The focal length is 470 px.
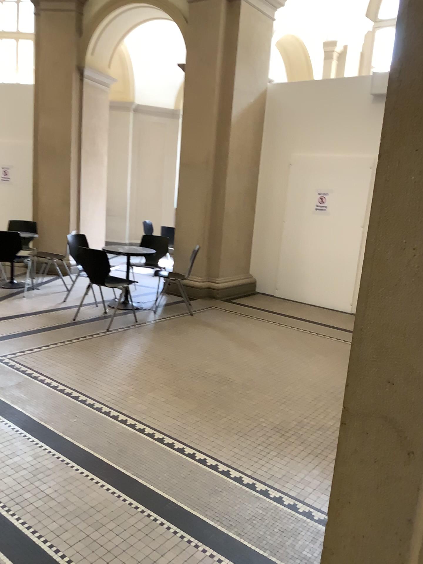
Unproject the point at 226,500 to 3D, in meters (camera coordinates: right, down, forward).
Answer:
(0.07, 1.07, 2.28)

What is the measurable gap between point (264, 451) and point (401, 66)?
7.67 ft

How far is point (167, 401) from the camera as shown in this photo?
10.9ft

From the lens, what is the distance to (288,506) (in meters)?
2.26

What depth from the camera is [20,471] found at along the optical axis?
93.8 inches

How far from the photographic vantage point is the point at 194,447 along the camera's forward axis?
107 inches

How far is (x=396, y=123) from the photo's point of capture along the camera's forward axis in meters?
0.88

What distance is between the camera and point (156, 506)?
7.21 feet

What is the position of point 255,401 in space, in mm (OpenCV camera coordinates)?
(315, 880, 3424)

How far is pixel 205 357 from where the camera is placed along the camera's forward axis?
14.0ft

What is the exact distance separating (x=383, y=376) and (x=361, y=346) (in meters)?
0.07

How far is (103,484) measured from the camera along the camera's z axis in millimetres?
2328

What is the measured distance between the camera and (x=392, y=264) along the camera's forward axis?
91cm

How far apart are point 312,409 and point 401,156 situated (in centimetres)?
275

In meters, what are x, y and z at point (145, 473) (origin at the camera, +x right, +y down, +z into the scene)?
(-0.35, 1.01, 2.44)

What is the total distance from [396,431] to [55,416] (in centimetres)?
250

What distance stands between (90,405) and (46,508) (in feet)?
3.42

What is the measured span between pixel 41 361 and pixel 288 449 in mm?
2163
